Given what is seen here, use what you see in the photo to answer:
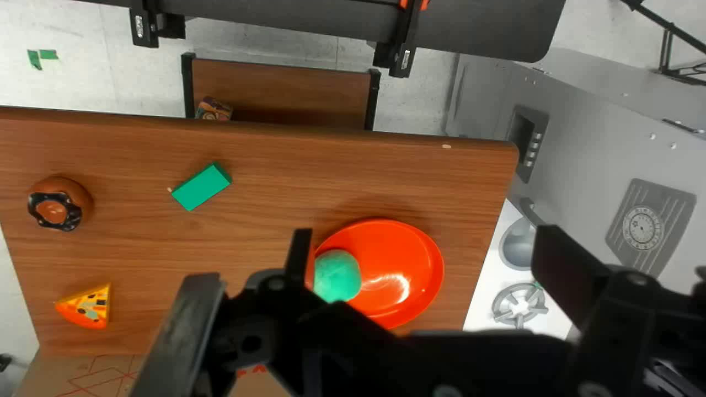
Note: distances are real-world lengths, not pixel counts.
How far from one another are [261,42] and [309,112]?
0.231m

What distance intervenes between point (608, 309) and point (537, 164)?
68.3 centimetres

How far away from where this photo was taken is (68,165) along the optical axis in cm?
43.0

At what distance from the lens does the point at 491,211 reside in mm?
512

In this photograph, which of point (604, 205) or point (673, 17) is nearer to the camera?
point (604, 205)

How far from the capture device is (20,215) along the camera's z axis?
0.453 metres

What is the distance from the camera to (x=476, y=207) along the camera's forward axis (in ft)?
1.664

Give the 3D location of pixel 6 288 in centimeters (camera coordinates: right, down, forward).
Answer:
(-126.6, 32.1, 147.2)

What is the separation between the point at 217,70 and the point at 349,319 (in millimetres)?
1128

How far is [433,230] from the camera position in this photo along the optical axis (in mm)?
519

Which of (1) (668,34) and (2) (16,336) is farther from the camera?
(2) (16,336)

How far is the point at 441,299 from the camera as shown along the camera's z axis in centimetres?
57.9

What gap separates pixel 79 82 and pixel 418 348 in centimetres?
138.4

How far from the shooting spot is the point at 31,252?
1.565ft

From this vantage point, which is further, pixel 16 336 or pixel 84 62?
pixel 16 336

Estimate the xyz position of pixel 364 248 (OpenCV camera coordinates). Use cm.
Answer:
(1.2, 6.2, 51.8)

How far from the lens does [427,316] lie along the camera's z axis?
59.1cm

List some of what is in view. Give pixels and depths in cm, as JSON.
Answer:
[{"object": "orange plate", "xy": [417, 259], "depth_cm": 53.3}, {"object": "green block", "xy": [201, 186], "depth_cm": 44.1}, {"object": "table", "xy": [298, 176], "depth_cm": 46.4}]
